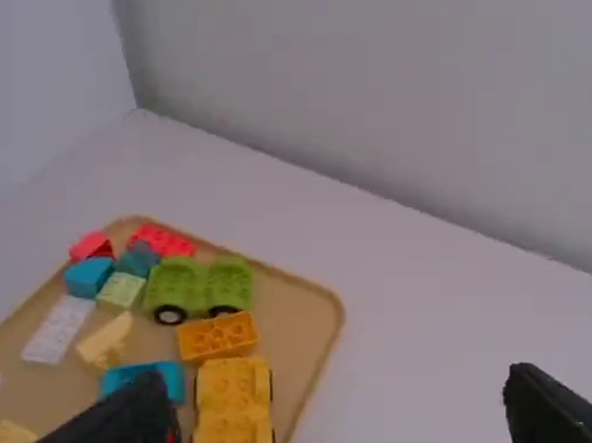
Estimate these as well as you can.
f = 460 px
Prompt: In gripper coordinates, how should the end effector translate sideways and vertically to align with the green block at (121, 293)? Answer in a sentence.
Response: Shift 19.5 cm to the left and 16.3 cm down.

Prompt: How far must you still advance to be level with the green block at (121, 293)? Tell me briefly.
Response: Roughly 27.0 cm ahead of the tips.

